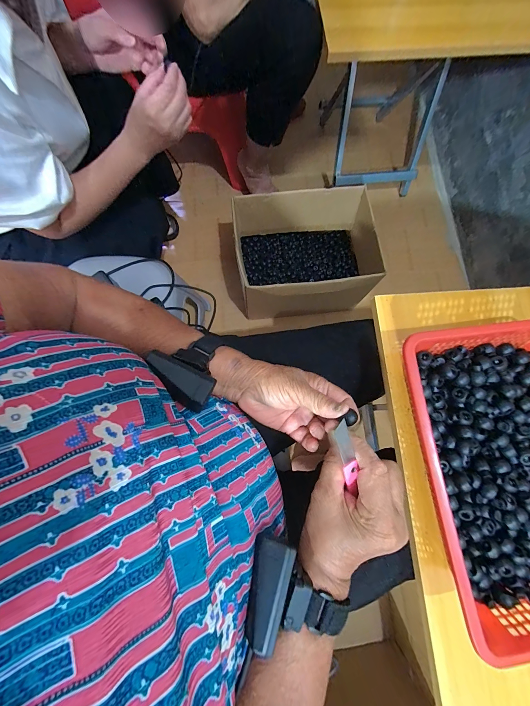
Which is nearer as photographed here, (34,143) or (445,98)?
(34,143)

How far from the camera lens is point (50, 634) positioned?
4.45 inches

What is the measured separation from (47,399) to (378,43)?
0.802 m

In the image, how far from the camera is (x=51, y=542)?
0.125 meters

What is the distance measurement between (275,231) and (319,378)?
2.158 feet

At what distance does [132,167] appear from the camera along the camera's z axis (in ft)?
1.606

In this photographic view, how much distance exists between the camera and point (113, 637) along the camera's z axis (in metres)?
0.120

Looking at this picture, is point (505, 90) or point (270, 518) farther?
point (505, 90)

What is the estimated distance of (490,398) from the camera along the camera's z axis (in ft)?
0.994

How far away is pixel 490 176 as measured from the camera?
2.740ft

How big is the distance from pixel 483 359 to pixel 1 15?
0.639 meters

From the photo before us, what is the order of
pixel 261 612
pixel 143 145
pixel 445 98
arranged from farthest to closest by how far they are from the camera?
pixel 445 98
pixel 143 145
pixel 261 612

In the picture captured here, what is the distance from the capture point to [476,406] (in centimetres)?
29.4

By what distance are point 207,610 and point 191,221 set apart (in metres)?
1.048

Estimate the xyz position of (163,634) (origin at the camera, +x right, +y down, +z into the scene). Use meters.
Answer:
(-0.050, 0.139, 0.133)

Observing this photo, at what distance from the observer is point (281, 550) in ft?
0.736

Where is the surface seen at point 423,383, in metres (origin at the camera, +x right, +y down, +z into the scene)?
(0.173, 0.033, 0.295)

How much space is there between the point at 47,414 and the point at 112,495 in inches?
2.18

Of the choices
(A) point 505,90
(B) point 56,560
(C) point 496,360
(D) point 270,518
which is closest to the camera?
(B) point 56,560

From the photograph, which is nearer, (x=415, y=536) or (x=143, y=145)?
(x=415, y=536)

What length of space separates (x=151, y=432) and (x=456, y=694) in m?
0.435

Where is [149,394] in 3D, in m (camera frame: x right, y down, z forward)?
(-0.084, 0.030, 0.196)

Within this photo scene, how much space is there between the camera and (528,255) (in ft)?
2.424
